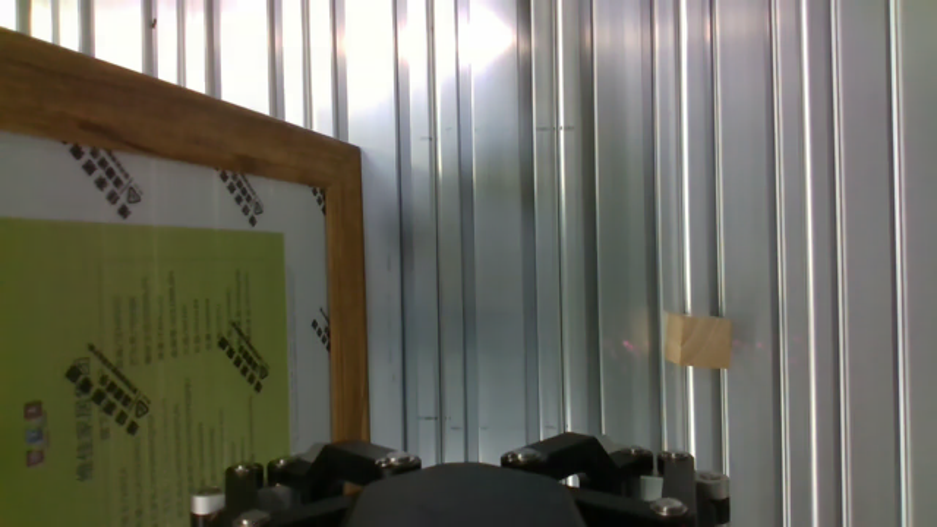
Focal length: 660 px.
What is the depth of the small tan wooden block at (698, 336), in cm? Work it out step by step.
Physical span ≈ 3.0 cm
Opposite edges: (696, 367), (700, 317)
Span in pixels = √((700 - 696)² + (367 - 317)²) = 50 px
Depth = focal length · physical span / span in pixels = 660 · 3.0 / 50 = 39.6 cm
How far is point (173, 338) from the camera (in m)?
0.277
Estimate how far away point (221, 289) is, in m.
0.308
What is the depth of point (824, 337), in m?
0.431
